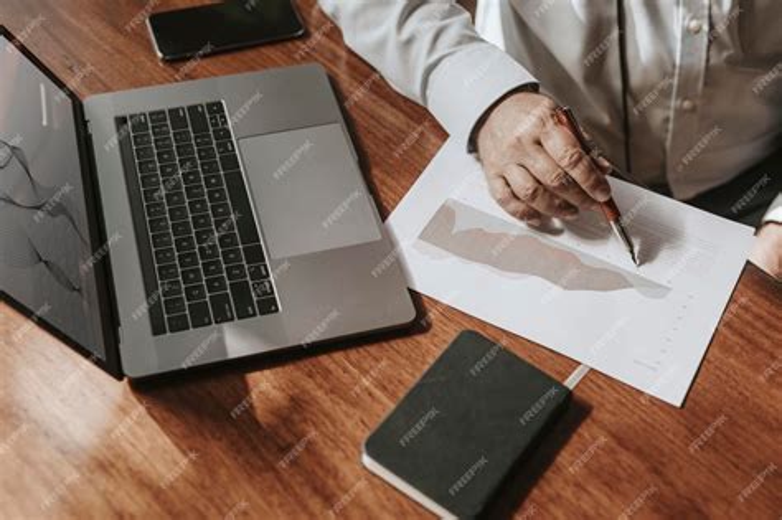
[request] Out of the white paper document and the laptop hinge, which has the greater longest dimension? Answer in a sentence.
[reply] The white paper document is larger.
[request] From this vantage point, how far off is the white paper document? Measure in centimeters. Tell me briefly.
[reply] Maybe 124 cm.
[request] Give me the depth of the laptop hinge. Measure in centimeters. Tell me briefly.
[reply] Roughly 123 cm.
